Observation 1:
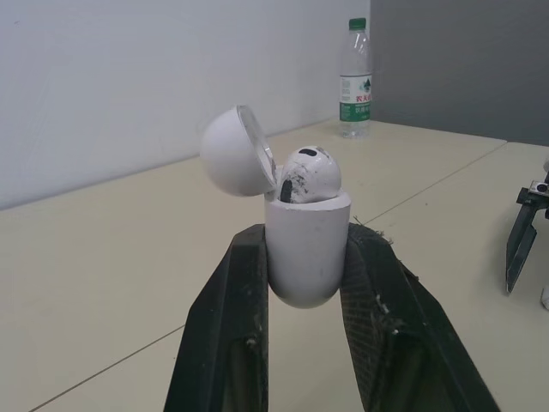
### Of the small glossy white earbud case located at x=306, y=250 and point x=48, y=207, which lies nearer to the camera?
the small glossy white earbud case located at x=306, y=250

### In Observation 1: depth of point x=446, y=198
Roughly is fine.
17 in

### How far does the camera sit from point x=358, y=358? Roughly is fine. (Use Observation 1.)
3 in

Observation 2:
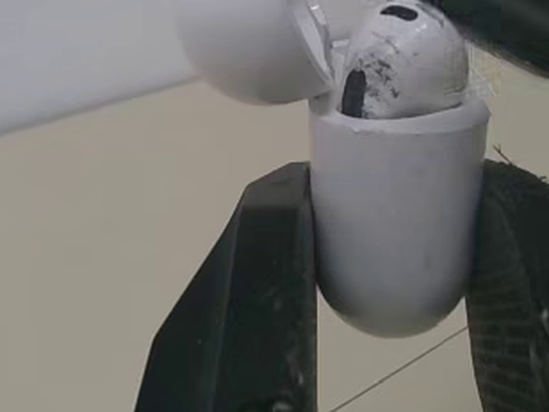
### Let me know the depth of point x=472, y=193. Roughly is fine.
3 in

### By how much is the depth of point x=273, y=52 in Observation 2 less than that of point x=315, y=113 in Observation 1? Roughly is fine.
32 in

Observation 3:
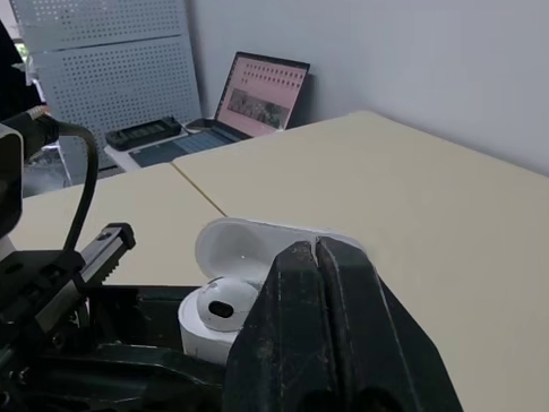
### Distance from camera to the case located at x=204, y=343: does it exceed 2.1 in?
yep

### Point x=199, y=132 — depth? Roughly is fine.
41 in

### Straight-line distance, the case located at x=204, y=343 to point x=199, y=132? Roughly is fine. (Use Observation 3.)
38 in

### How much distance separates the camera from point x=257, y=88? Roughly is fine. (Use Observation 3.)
40 in

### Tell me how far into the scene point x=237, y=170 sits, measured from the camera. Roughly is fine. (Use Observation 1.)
3 in

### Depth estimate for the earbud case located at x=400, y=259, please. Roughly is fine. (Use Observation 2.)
3 in

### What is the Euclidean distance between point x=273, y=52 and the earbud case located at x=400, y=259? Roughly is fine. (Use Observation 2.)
1 in

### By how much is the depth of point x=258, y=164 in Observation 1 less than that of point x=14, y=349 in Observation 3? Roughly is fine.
2 in

